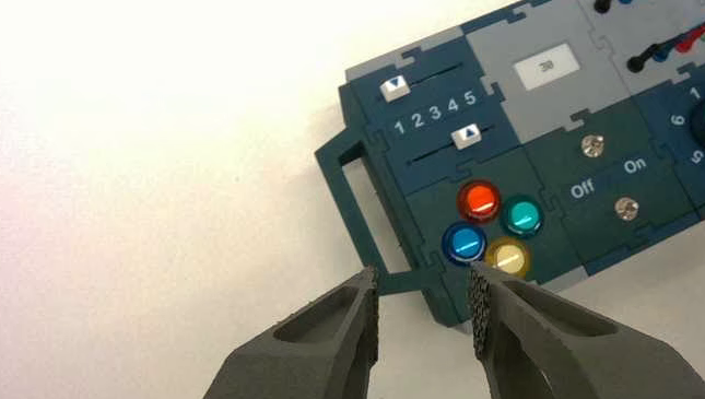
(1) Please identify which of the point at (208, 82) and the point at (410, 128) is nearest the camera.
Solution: the point at (410, 128)
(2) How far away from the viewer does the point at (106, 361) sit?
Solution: 42.1 centimeters
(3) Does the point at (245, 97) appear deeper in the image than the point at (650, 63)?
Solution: yes
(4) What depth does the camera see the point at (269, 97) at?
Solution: 45.9 centimeters
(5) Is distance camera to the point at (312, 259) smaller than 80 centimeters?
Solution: yes
